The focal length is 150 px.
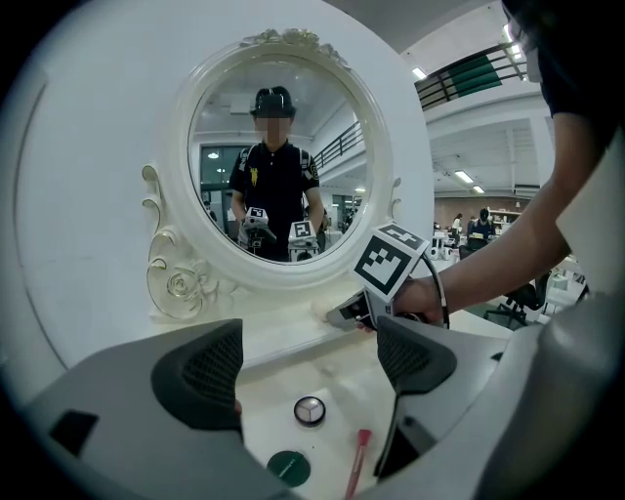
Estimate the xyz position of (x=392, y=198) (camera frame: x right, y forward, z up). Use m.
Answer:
(0.238, 0.389, 0.142)

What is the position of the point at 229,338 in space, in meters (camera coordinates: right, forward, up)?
(-0.043, 0.065, -0.048)

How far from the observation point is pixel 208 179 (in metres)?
3.643

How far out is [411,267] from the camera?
0.136 m

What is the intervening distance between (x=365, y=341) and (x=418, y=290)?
9.84 inches

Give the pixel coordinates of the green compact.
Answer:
[288, 467]

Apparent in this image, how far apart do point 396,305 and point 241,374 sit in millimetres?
318

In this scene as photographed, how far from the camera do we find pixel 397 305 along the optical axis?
0.509ft

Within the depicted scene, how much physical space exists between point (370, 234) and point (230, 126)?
5.305m

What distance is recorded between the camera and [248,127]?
3515 millimetres

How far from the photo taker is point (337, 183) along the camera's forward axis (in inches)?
175.18

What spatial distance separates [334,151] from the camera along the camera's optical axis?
402.1cm

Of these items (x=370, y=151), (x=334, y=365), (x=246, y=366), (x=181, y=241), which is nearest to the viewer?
(x=246, y=366)

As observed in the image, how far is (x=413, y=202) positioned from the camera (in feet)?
1.636

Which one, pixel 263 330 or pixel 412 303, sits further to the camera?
pixel 263 330

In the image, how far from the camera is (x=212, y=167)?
363.6cm

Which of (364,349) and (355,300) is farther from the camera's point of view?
(364,349)

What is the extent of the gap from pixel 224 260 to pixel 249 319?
0.140 m
